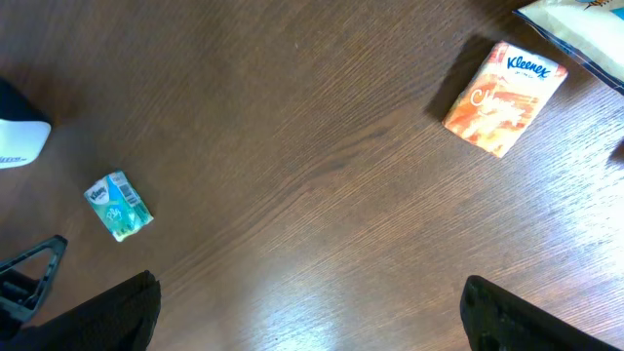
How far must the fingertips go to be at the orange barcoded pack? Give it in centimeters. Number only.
23.2
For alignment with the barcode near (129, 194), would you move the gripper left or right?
left
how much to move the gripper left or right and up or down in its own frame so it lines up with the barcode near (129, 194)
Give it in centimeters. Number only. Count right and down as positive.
-22.7, 11.5
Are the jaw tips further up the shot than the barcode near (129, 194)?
no
